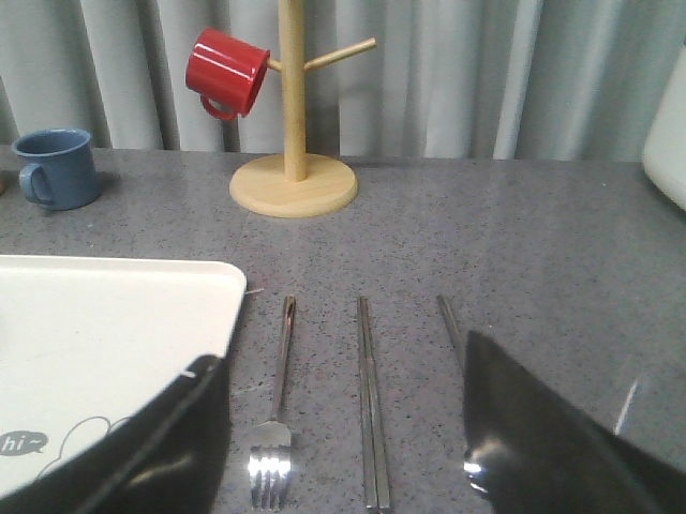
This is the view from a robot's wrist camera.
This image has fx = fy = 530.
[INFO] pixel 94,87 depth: 70.8 centimetres
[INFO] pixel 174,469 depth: 8.3 centimetres
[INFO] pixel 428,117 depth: 67.5 centimetres
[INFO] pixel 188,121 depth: 70.3 centimetres
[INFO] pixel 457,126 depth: 67.3 centimetres
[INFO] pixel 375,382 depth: 37.2 centimetres
